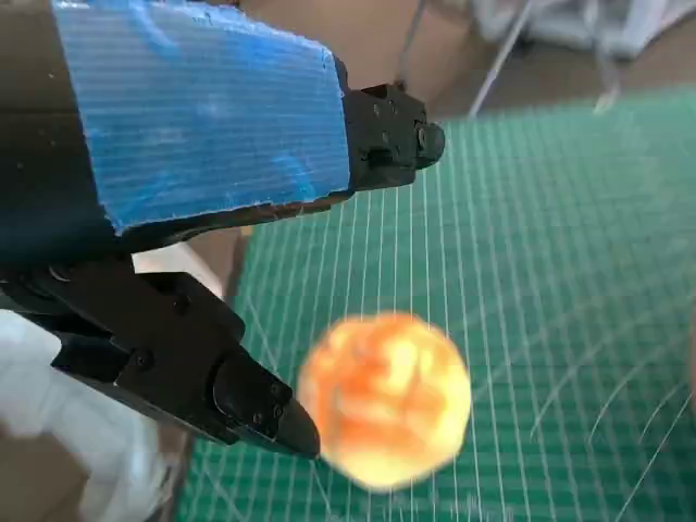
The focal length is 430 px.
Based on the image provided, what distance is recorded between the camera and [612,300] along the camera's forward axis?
0.22 meters

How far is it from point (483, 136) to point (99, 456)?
1.059 ft

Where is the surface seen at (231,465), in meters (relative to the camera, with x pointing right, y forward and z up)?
(-0.060, 0.220, -0.105)

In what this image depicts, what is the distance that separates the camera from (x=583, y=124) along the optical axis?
11.58 inches

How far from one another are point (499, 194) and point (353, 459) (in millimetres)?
189

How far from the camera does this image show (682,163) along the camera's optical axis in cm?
25.6

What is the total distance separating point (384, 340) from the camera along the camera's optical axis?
0.628 feet

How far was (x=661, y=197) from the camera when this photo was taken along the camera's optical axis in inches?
9.72

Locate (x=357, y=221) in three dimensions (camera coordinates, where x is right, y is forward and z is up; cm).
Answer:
(0.7, 29.6, 2.9)

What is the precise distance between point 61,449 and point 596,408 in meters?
0.29

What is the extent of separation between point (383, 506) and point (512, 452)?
64mm

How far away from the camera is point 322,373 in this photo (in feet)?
0.64

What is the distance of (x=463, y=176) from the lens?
294 millimetres

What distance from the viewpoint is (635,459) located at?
0.586 feet

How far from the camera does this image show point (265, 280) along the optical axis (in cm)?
28.6

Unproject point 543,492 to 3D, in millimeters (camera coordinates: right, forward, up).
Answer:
(84, 180, -97)

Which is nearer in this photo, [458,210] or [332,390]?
[332,390]

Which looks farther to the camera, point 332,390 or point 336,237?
point 336,237

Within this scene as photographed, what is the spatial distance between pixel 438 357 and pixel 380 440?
0.146 ft

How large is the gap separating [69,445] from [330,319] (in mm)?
171
